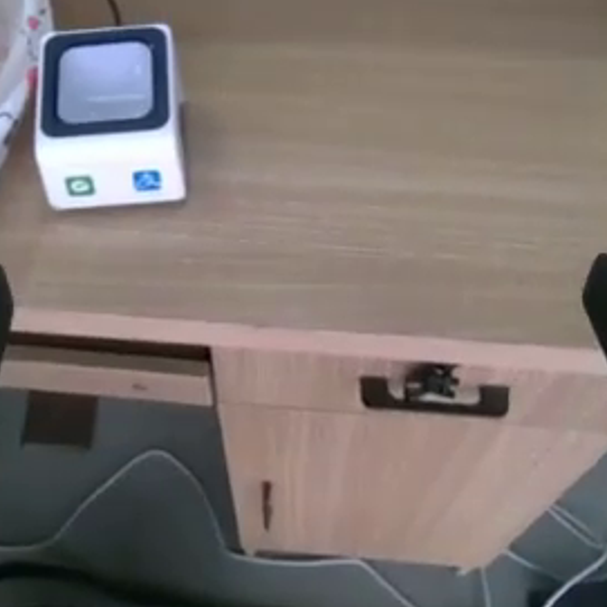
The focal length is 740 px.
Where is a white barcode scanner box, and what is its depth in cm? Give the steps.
Position in the image: (108, 88)
Endpoints: (101, 31), (114, 205)
Size in the image = √((114 - 101)² + (205 - 31)²) = 174 px
True size ≈ 12.6 cm
Distance = focal length × true size / size in the image = 740 × 12.6 / 174 = 53.6 cm
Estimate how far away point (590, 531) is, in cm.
107.5
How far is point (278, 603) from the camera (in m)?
1.067
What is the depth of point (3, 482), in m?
1.174
